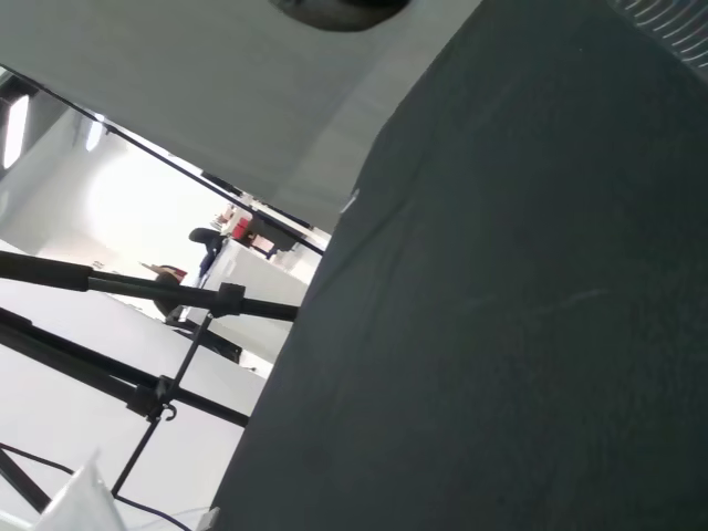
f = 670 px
Depth to the spot at pixel [497, 240], please.
a: 1042 mm
b: 614 mm
c: 361 mm
Answer: c
In this image, is the spot at pixel [655, 374] over 500 mm away from the camera?
a: No
b: Yes
Answer: a
Is the spot at pixel [303, 50] further back in the scene than the spot at pixel [625, 221]?
a: No
b: Yes
Answer: b
